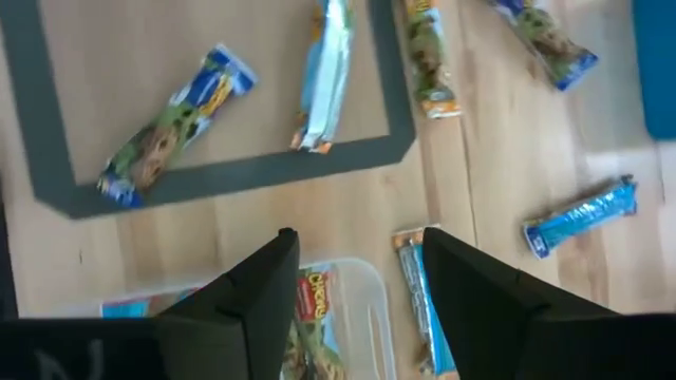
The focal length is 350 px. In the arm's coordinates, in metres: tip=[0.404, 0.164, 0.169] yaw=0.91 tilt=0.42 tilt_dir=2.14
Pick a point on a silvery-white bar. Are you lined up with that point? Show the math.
Silvery-white bar: pixel (325, 74)
Going straight down, the gripper lands at: (315, 218)
Error right in the image ≈ 0.004 m
Error up in the image ≈ 0.112 m
Image right, in the arm's axes = (cos(yaw), sin(yaw)) = (cos(0.91), sin(0.91)) = (0.614, 0.790)
Image up, in the arm's axes = (-sin(yaw), cos(yaw)) = (-0.790, 0.614)
Move = error right × image right + error up × image up = 0.004 × (0.614, 0.790) + 0.112 × (-0.790, 0.614) = (-0.086, 0.072) m
New position = tip + move = (0.404, 0.164) + (-0.086, 0.072) = (0.318, 0.236) m
Distance to move = √((-0.086)² + 0.072²) = 0.112 m
Lined up (within 0.02 m)? 0.112 ≥ 0.02, so no
